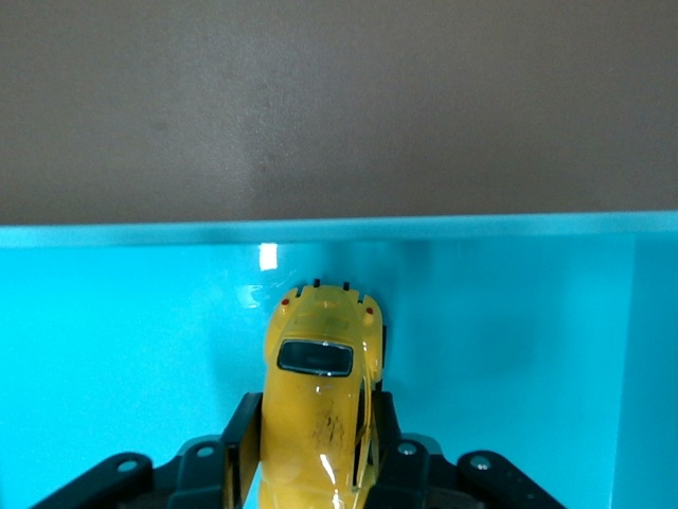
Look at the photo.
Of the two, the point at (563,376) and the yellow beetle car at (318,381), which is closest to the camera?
yellow beetle car at (318,381)
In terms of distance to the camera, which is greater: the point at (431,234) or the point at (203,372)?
point at (203,372)
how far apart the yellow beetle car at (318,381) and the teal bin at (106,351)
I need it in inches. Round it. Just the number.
4
